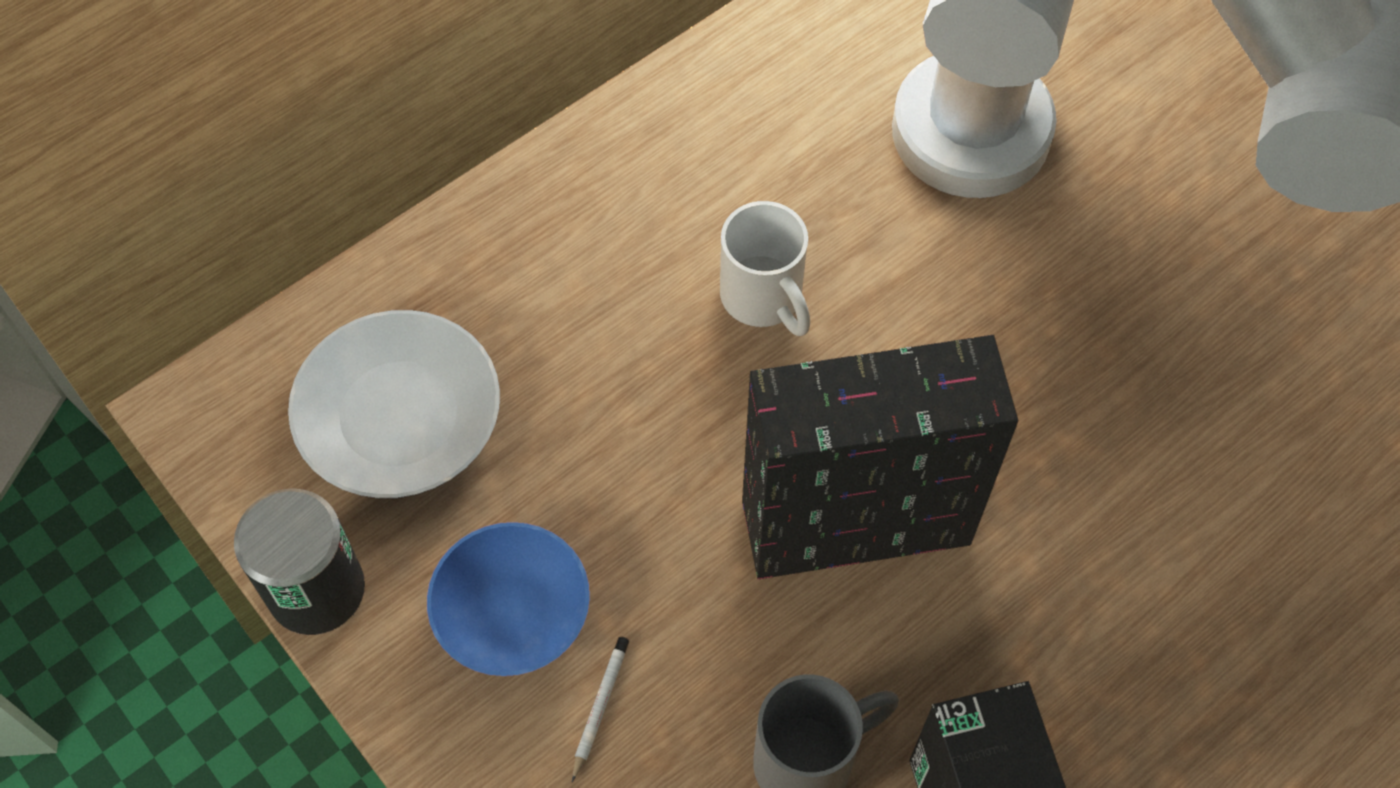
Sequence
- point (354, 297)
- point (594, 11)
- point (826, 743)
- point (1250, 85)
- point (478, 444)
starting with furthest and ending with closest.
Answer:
point (594, 11) → point (1250, 85) → point (354, 297) → point (478, 444) → point (826, 743)

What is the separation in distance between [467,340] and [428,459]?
4.01 inches

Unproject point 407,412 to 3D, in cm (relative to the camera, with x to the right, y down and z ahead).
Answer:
(-23.2, 1.5, 135.1)

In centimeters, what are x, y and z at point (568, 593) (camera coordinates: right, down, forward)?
(-9.8, 14.9, 127.2)

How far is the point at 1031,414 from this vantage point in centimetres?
135.6

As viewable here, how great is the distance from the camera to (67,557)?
7.248 ft

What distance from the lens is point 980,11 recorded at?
4.131ft

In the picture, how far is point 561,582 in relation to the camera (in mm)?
1278

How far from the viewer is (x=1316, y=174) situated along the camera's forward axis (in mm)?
1102

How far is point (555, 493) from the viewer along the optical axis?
1.324m

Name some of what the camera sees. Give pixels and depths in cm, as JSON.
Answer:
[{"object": "bowl", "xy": [508, 599], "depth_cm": 127.9}, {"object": "pen", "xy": [600, 704], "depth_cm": 123.7}]

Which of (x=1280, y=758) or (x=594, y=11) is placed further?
(x=594, y=11)

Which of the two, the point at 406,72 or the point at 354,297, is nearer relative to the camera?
the point at 354,297

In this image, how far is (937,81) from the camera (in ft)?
4.604

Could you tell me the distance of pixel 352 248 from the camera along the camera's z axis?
56.12 inches

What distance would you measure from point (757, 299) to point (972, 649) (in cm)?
32.0

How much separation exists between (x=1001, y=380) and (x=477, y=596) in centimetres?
43.0

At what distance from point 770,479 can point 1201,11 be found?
70.9cm
